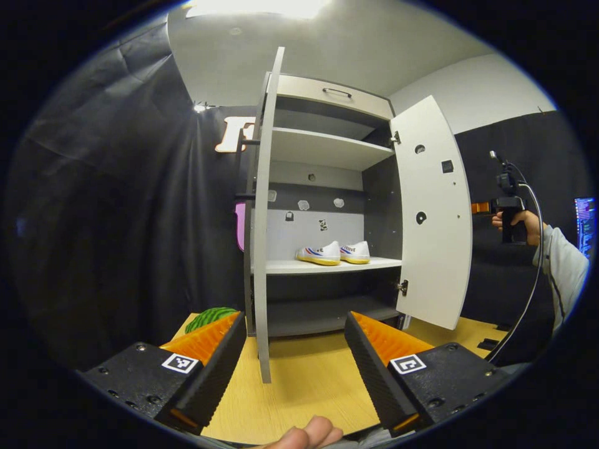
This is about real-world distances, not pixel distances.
The spot at (307,287) and the spot at (270,238) are 25 cm apart.
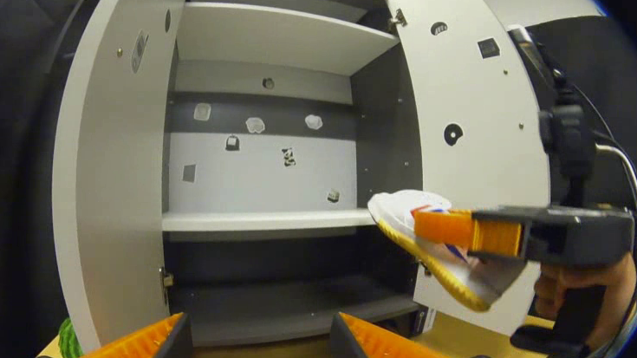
The spot at (420,265) and the spot at (245,182) are 43 cm apart.
